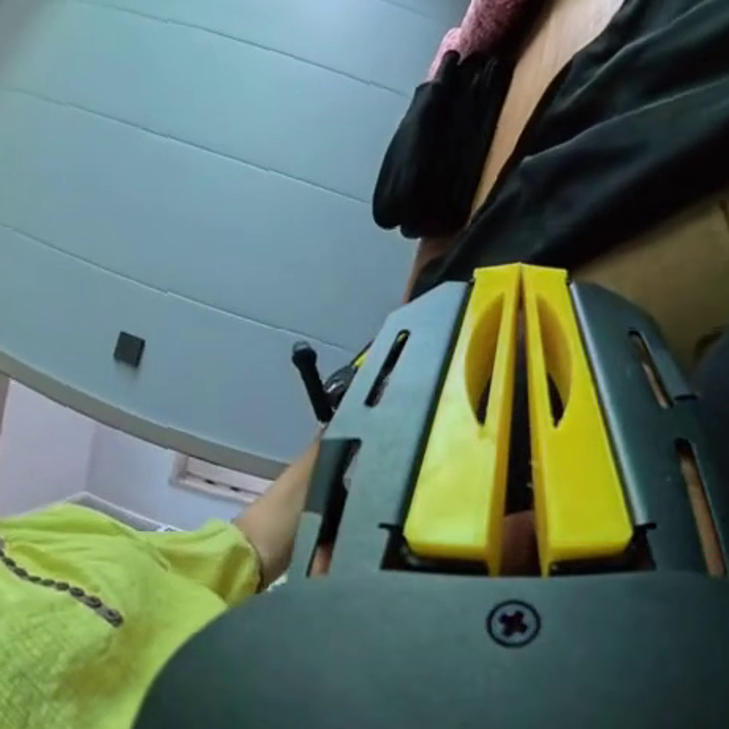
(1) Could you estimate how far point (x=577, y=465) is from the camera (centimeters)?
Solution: 6.5 centimeters
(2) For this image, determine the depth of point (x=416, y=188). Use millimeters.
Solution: 743 millimeters
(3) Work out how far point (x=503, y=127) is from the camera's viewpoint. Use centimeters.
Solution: 66.9 centimeters
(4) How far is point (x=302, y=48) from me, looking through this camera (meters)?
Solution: 1.676 meters
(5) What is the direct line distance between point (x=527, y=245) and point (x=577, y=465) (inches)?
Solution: 12.5 inches
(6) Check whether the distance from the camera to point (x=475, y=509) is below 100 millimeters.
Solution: yes
